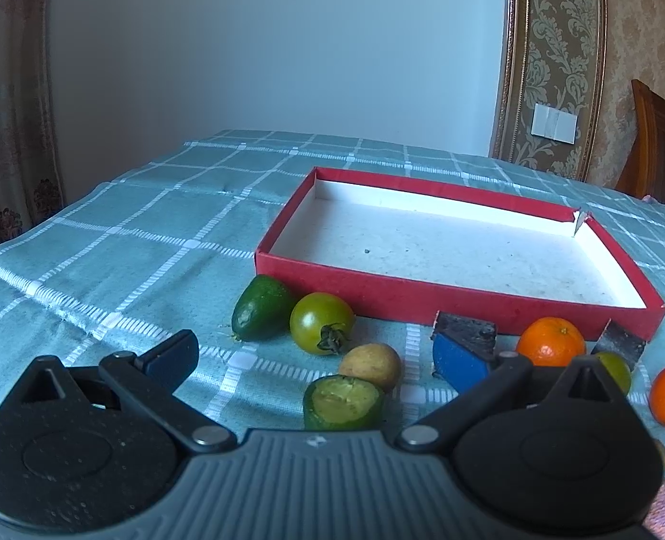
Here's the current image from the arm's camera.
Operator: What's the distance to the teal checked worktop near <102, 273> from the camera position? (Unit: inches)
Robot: 9.0
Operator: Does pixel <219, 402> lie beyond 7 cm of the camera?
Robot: yes
